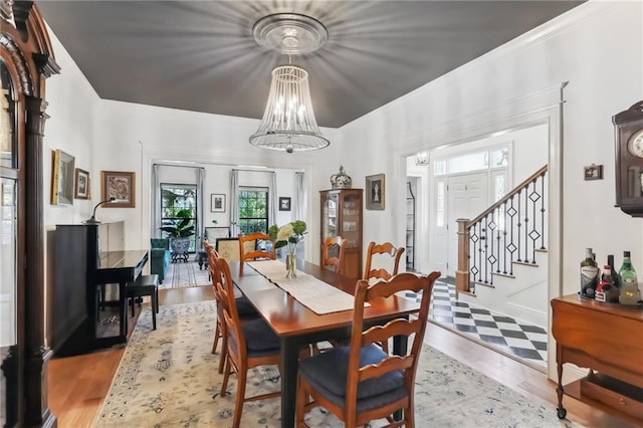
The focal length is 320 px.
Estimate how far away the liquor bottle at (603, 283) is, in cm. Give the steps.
Edges: (610, 266), (598, 301)
Real size ≈ 22.2 cm
Size in pixels = sqrt((610 - 598)^2 + (301 - 266)^2) = 37 px
Depth = focal length * real size / size in pixels = 320 * 22.2 / 37 = 192.0 cm
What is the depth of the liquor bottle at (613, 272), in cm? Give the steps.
Edges: (609, 254), (617, 287)
Real size ≈ 20.3 cm
Size in pixels = sqrt((617 - 609)^2 + (287 - 254)^2) = 34 px
Depth = focal length * real size / size in pixels = 320 * 20.3 / 34 = 191.1 cm
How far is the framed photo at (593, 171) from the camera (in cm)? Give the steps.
Edges: (583, 171), (603, 171)
Real size ≈ 13.8 cm
Size in pixels = 603 - 583 = 20 px
Depth = focal length * real size / size in pixels = 320 * 13.8 / 20 = 220.8 cm
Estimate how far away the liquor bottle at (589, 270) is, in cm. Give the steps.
Edges: (589, 247), (589, 298)
Real size ≈ 31.8 cm
Size in pixels = 298 - 247 = 51 px
Depth = focal length * real size / size in pixels = 320 * 31.8 / 51 = 199.5 cm
